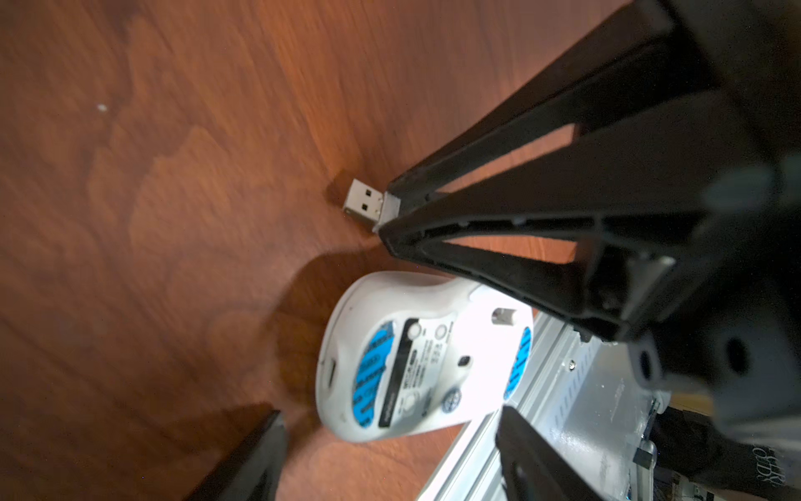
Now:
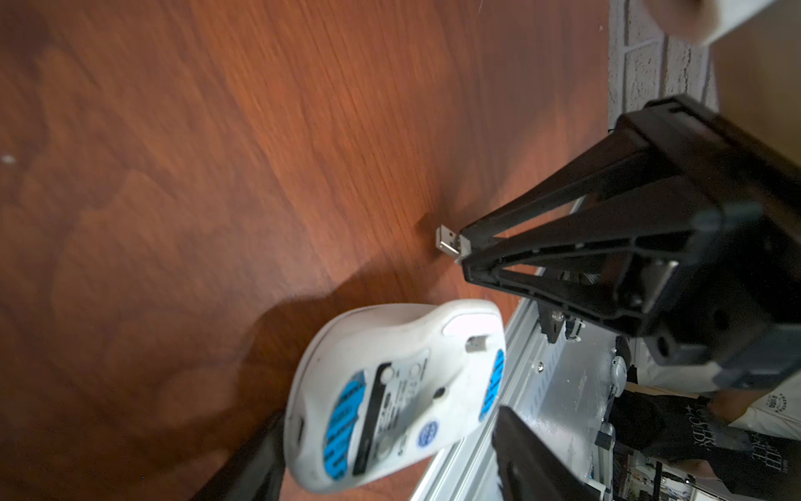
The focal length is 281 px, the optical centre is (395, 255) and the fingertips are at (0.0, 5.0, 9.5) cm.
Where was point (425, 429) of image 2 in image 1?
[449, 395]
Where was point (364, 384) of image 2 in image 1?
[392, 335]
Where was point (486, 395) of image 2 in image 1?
[512, 373]
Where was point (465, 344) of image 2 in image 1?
[491, 316]
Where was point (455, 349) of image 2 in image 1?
[481, 318]
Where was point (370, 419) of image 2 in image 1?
[396, 372]
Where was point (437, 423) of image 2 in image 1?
[460, 391]
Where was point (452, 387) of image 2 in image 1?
[477, 357]
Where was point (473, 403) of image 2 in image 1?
[498, 377]
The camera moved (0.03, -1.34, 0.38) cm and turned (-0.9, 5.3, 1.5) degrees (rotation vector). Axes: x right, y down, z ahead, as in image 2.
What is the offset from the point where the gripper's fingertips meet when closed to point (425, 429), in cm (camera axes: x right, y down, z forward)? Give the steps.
Match in image 1: (449, 395)
Lens distortion: small
Without the rotation = (449, 395) rotated by (0.9, -5.3, -1.5) degrees = (426, 387)
Parallax in y = 387 - 429 = -42 px
Pixels from centre = 387 - 255 = 132 px
Depth = (focal length * move down - pixels from centre * move ahead) / parallax = (281 * (-1.34) - 132 * 0.38) / (-42) = (-376.54 - 50.16) / (-42) = -426.7 / (-42) = 10.2 cm
Right of the camera ≈ 1.1 cm
Down from the camera ≈ 5.9 cm
Offset = (right, down, depth) - fingertips = (1.1, 5.9, 10.2) - (0.0, 5.0, 9.5) = (1.1, 0.9, 0.7) cm
If I closed now, would that point be between the fingertips? maybe
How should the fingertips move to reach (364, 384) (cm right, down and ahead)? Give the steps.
Match in image 1: (392, 335)
Lens distortion: small
Without the rotation = (392, 335) rotated by (0.9, -5.3, -1.5) degrees = (368, 331)
Parallax in y = 331 - 384 = -53 px
Pixels from centre = 331 - 255 = 76 px
Depth = (focal length * move down - pixels from centre * move ahead) / parallax = (281 * (-1.34) - 76 * 0.38) / (-53) = (-376.54 - 28.88) / (-53) = -405.42 / (-53) = 7.6 cm
Right of the camera ≈ -0.8 cm
Down from the camera ≈ 3.3 cm
Offset = (right, down, depth) - fingertips = (-0.8, 3.3, 7.6) - (0.0, 5.0, 9.5) = (-0.8, -1.7, -1.9) cm
If I closed now, would that point be between the fingertips? no
